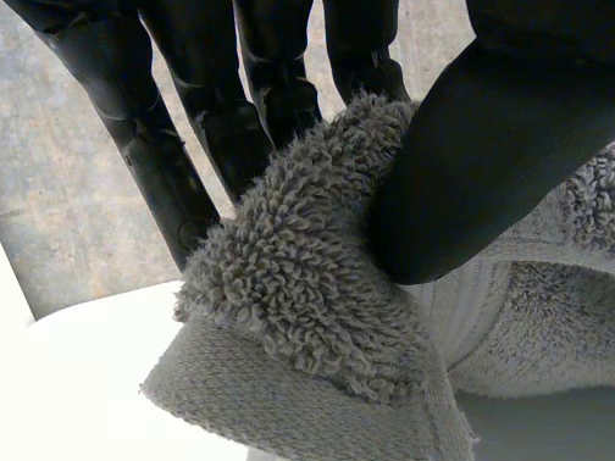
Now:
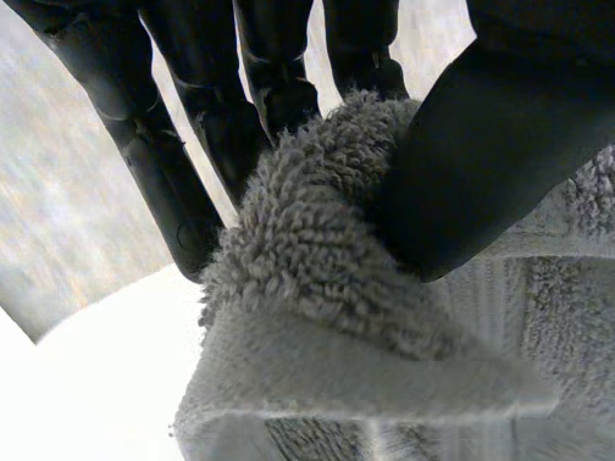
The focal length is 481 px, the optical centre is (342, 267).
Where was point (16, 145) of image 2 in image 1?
[77, 111]
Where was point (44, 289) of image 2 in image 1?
[61, 264]
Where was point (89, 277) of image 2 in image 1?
[110, 263]
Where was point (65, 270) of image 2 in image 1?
[88, 249]
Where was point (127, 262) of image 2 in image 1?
[152, 256]
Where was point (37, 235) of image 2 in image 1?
[70, 207]
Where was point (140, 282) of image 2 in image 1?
[160, 281]
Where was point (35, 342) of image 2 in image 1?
[36, 317]
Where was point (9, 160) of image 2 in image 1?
[66, 124]
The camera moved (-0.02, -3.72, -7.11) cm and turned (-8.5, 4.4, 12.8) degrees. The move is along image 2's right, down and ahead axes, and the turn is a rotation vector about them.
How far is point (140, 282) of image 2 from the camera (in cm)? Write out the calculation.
Same point in image 1: (160, 281)
Lens distortion: small
With the camera's turn undone = (160, 281) rotated by (8.5, -4.4, -12.8) degrees = (117, 255)
Disparity in y = 255 - 282 = -27 px
Pixels from centre = 255 - 267 = -12 px
Depth = (focal length · move down - pixels from centre · move ahead) / disparity = (481 · (-3.72) - (-12) · (-7.11)) / (-27) = (-1789.32 - 85.32) / (-27) = -1874.64 / (-27) = 69.4 cm
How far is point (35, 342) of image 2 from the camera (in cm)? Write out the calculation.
Same point in image 1: (36, 317)
Lens distortion: small
With the camera's turn undone = (36, 317) rotated by (8.5, -4.4, -12.8) degrees = (-1, 320)
Disparity in x = -1 - 35 = -36 px
Pixels from centre = -1 - 342 = -343 px
Depth = (focal length · move right - pixels from centre · move ahead) / disparity = (481 · (-0.02) - (-343) · (-7.11)) / (-36) = (-9.62 - 2438.73) / (-36) = -2448.35 / (-36) = 68.0 cm
